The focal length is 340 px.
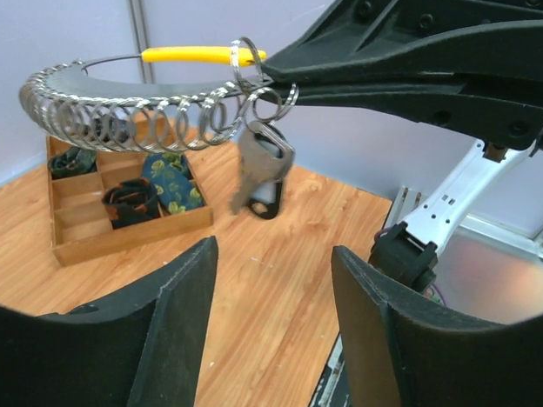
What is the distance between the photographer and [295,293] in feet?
1.82

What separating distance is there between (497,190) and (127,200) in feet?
2.35

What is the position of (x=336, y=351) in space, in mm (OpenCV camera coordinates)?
(94, 216, 489)

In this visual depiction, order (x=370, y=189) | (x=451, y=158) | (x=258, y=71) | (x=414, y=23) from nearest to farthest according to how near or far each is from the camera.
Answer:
(x=258, y=71) < (x=414, y=23) < (x=451, y=158) < (x=370, y=189)

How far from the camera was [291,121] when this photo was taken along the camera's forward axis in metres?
0.82

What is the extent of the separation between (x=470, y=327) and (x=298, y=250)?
0.57 meters

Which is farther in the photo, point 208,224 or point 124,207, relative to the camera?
point 208,224

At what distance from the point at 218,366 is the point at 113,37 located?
2.554 ft

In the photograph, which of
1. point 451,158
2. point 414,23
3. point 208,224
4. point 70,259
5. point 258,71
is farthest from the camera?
point 451,158

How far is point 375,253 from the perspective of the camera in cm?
47.5

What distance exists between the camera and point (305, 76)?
0.13m

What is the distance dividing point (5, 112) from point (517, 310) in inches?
39.73

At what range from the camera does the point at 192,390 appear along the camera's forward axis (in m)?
0.11

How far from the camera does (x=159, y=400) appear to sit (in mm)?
82

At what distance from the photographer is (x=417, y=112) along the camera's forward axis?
14.9cm

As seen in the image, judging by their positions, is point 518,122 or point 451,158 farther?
point 451,158

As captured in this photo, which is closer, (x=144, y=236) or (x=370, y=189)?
(x=144, y=236)

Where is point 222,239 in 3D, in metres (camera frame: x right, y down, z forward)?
(-0.090, 0.067, 0.627)

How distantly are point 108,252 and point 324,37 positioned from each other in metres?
0.55

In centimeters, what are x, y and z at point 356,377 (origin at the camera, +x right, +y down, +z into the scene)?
(2.6, 5.3, 10.1)

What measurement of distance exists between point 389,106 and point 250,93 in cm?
6.1

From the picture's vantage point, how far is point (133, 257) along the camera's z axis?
581 mm

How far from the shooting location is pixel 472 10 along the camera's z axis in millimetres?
140
